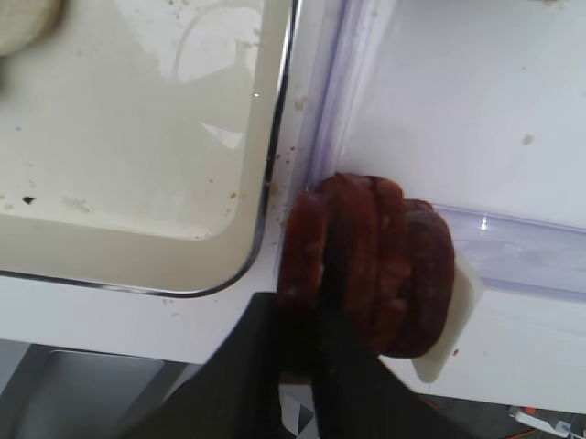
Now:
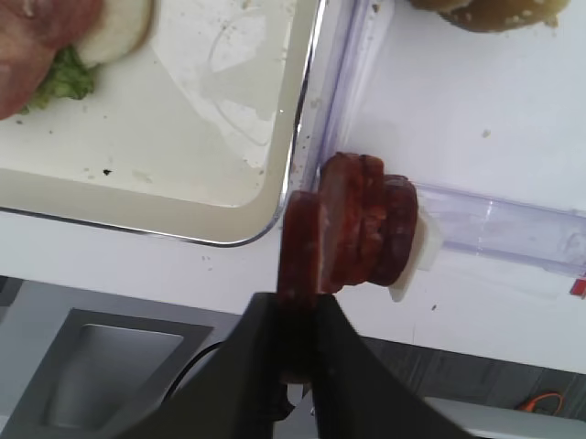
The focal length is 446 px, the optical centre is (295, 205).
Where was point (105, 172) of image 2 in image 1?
[26, 200]
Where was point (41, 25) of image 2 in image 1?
out of view
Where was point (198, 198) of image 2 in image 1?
[151, 229]
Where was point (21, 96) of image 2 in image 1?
out of view
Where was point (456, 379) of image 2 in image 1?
hidden
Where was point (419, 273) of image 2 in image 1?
hidden
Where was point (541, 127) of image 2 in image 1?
out of view
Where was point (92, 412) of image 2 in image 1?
out of view
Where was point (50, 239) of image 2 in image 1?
out of view
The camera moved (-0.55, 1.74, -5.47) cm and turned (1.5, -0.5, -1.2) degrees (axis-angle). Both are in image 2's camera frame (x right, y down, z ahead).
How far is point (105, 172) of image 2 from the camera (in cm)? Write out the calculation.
Match in image 1: (26, 200)
Lens distortion: small
With the camera's turn undone = (26, 200) rotated by (-1.5, 0.5, 1.2) degrees = (31, 206)
Parallax in x = 31 − 105 = -74 px
Pixels from centre = 31 − 295 = -264 px
Depth = (focal length × move right − pixels from centre × move ahead) / parallax = (446 × (-0.55) − (-264) × (-5.47)) / (-74) = (-245.3 − 1444.08) / (-74) = -1689.38 / (-74) = 22.8 cm
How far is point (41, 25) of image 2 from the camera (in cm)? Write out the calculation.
Match in image 1: out of view, so can't triangulate
Estimated depth ≈ 17.5 cm
